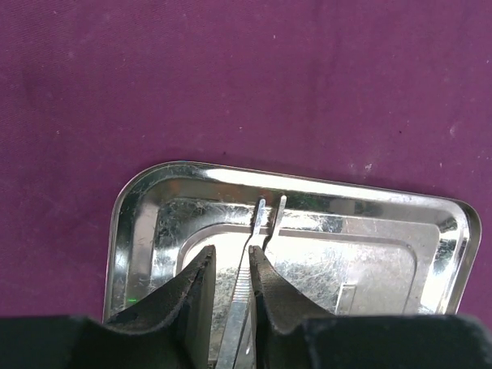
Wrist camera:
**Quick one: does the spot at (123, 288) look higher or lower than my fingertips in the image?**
lower

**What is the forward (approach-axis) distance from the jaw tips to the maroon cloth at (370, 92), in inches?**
4

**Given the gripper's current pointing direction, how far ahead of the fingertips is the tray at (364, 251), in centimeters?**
3

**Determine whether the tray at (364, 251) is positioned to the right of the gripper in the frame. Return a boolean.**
true

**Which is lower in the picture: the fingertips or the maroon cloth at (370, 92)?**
the fingertips

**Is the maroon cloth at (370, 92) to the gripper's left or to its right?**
right

